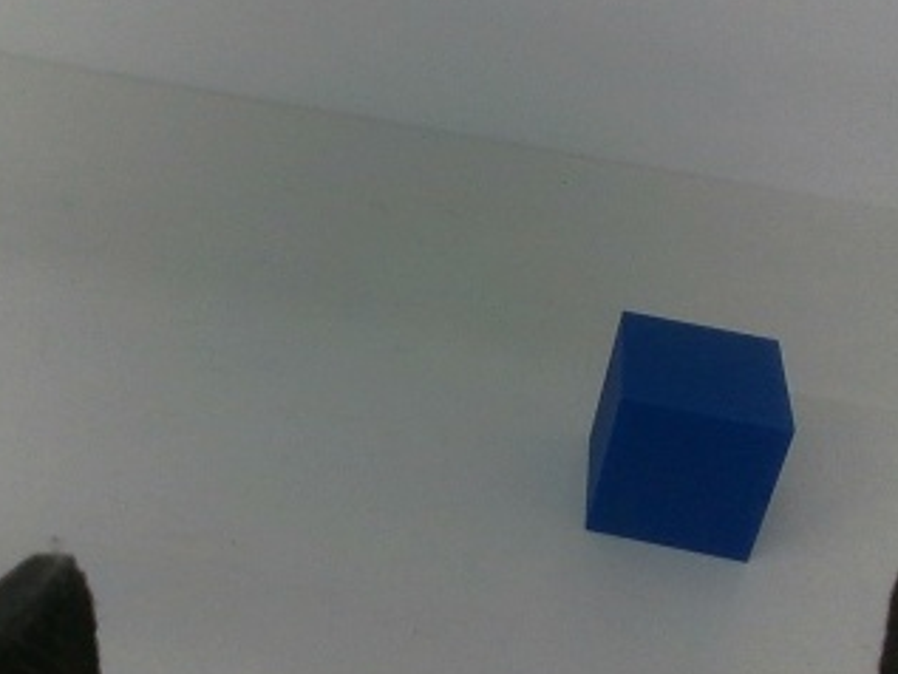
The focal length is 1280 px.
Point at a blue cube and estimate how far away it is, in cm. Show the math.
Location: (684, 431)
Endpoints: (669, 545), (714, 328)
Size in the image = √((714 - 669)² + (545 - 328)²) = 222 px
True size ≈ 6.7 cm
Depth = focal length × true size / size in the image = 1280 × 6.7 / 222 = 38.6 cm
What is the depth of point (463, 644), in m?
0.340
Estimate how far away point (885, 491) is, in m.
0.426
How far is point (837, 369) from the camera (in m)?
0.492
